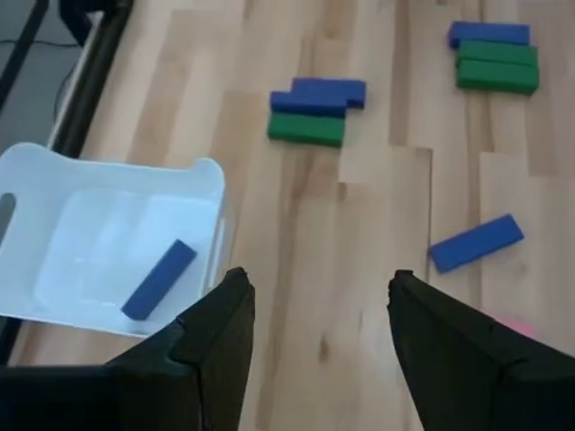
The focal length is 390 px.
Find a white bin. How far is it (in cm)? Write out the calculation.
Pixel: (80, 244)
Opposite edges: (71, 325), (96, 162)
Size in pixels = sqrt((96 - 71)**2 + (325 - 162)**2) = 165 px
Real size ~ 14.2 cm
Depth = focal length * real size / size in pixels = 390 * 14.2 / 165 = 33.6 cm
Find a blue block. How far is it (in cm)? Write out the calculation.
Pixel: (159, 279)
Opposite edges: (130, 318), (187, 246)
Size in pixels = sqrt((187 - 130)**2 + (318 - 246)**2) = 92 px
Real size ~ 7.5 cm
Depth = focal length * real size / size in pixels = 390 * 7.5 / 92 = 31.8 cm
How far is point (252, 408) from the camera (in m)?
0.313
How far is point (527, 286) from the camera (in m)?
0.325
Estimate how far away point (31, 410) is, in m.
0.036
